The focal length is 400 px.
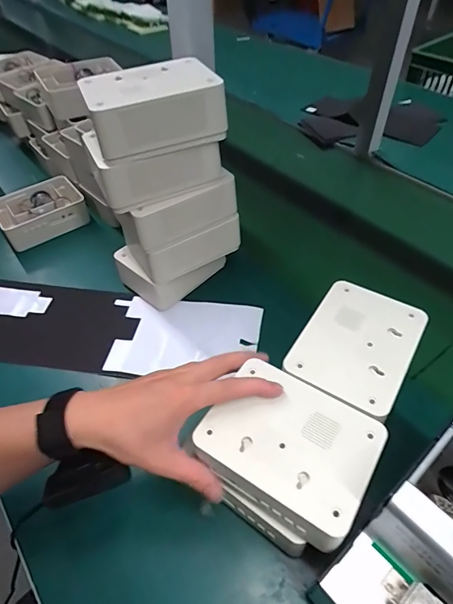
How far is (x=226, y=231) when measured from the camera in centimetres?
53.2

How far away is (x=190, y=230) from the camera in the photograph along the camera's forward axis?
0.502 m

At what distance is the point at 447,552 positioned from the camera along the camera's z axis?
0.245 metres

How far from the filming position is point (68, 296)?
604 mm

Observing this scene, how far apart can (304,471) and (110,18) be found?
1.890 m

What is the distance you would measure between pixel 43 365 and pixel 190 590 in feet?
1.039

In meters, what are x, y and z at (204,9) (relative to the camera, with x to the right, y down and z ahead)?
(-0.024, -0.322, 0.436)

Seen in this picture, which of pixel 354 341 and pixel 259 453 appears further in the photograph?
pixel 354 341

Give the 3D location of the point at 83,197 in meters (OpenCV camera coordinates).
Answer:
(-0.251, -0.184, 0.694)

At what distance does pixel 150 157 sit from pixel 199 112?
0.228 feet

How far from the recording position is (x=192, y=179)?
18.23 inches

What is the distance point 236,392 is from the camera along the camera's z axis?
344mm

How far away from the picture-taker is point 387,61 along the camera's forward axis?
71.5 cm

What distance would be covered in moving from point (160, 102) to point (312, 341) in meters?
0.279

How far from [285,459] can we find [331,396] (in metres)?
0.072

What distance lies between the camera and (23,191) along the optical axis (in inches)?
28.06

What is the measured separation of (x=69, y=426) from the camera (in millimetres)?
321

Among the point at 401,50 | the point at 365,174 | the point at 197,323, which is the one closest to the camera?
the point at 197,323

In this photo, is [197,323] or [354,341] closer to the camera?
[354,341]

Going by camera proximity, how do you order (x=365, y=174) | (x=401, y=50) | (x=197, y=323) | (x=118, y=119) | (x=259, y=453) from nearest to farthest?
(x=259, y=453) < (x=118, y=119) < (x=197, y=323) < (x=401, y=50) < (x=365, y=174)

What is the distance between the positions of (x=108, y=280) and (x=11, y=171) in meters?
0.615

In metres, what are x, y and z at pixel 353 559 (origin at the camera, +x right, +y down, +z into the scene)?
(0.096, 0.194, 0.298)

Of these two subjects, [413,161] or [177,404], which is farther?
[413,161]
